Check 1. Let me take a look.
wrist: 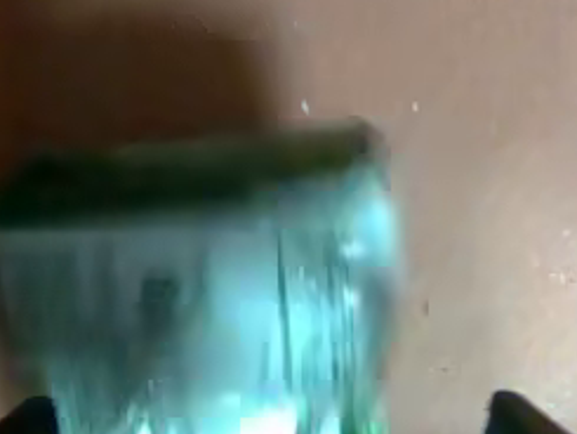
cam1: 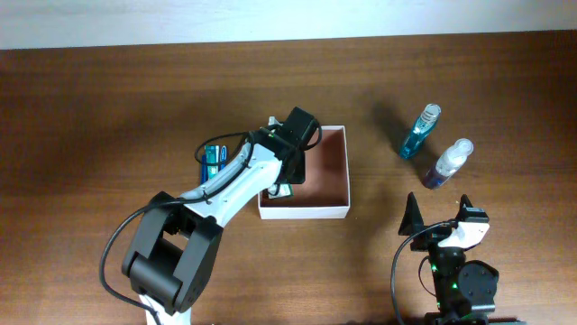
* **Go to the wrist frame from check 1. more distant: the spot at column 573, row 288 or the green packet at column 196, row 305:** the spot at column 573, row 288
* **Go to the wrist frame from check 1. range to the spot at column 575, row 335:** 14.2 cm
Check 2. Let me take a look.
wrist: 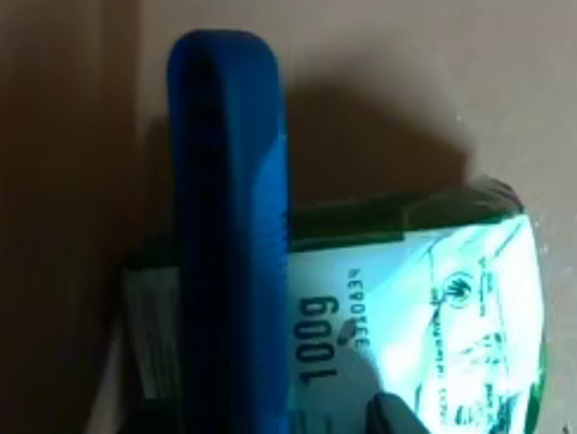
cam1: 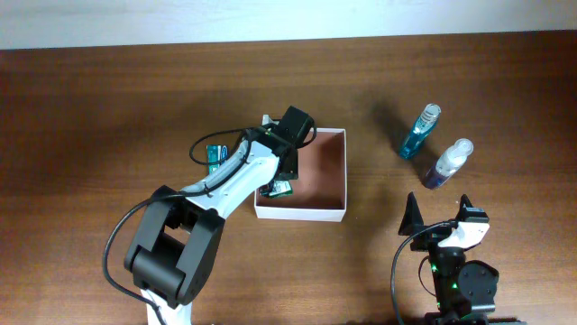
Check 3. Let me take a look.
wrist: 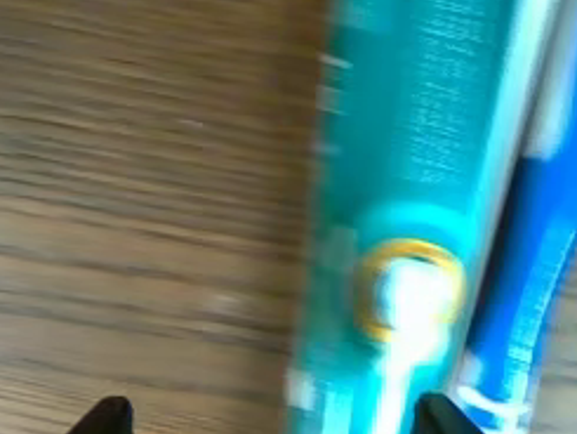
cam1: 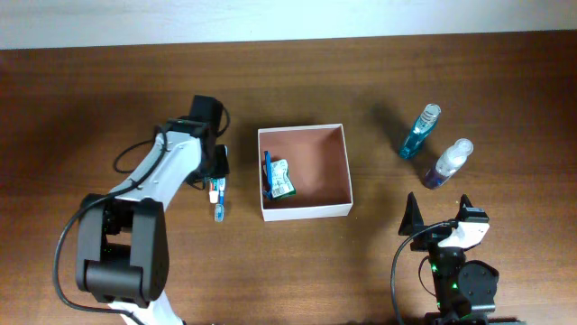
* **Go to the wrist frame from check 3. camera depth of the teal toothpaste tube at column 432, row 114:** 10.4 cm
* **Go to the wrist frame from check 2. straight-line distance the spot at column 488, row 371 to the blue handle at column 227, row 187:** 4.3 cm
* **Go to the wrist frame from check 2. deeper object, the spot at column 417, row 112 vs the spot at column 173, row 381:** the spot at column 417, row 112
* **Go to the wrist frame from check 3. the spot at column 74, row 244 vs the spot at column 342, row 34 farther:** the spot at column 74, row 244
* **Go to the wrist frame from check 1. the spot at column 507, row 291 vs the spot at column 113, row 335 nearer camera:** the spot at column 113, row 335
